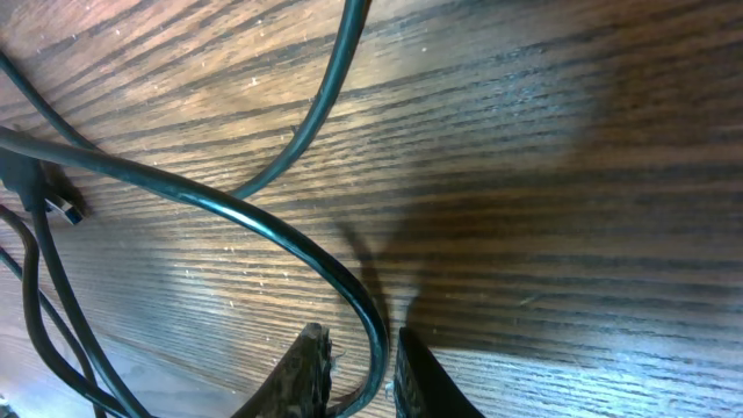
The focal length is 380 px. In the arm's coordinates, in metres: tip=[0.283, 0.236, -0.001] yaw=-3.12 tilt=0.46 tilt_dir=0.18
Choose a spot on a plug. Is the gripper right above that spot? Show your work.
Plug: pixel (64, 209)
Spot straight below the gripper: (370, 340)
Offset right in the picture ≈ -0.143 m
Offset up in the picture ≈ 0.001 m
Picture right, in the arm's axes = (cos(yaw), sin(yaw)) = (cos(-3.12), sin(-3.12)) = (-1.000, -0.022)
Picture up, in the arm's axes = (-sin(yaw), cos(yaw)) = (0.022, -1.000)
Move = offset right × picture right + offset up × picture up = -0.143 × (-1.000, -0.022) + 0.001 × (0.022, -1.000) = (0.143, 0.002) m
New position = tip + move = (0.283, 0.236) + (0.143, 0.002) = (0.426, 0.238) m
Distance to move = √(0.143² + 0.002²) = 0.143 m
Lined up (within 0.02 m)? 0.143 ≥ 0.02, so no
